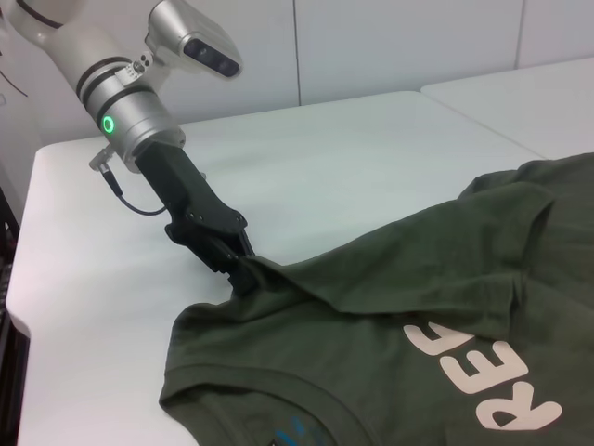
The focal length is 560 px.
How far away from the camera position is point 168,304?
472mm

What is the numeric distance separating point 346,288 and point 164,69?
235mm

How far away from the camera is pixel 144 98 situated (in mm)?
461

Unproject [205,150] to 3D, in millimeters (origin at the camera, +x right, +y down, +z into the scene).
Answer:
(-132, -101, 760)

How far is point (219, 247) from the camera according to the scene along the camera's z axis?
1.489ft

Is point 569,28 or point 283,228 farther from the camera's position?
point 569,28

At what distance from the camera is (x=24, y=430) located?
36.3cm

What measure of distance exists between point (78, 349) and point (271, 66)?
1.838 feet

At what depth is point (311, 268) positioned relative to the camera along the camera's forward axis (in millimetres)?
459

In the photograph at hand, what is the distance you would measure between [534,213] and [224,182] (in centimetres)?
35.3

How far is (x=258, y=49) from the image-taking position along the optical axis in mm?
842

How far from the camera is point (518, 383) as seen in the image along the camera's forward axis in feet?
1.228

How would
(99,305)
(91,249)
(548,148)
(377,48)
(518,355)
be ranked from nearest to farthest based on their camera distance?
1. (518,355)
2. (99,305)
3. (91,249)
4. (548,148)
5. (377,48)

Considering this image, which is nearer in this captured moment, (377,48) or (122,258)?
(122,258)

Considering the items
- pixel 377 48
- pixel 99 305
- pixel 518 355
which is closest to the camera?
pixel 518 355

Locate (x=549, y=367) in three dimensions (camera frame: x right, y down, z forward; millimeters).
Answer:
(167, 96, 384)

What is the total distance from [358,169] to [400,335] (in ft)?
0.990

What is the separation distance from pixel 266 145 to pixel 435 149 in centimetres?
22.4

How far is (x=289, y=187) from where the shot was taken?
2.137 feet

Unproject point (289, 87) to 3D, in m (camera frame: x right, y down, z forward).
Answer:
(-0.022, -0.215, 0.885)

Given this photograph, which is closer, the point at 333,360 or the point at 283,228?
the point at 333,360

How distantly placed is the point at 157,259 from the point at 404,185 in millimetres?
285

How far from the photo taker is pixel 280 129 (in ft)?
2.666
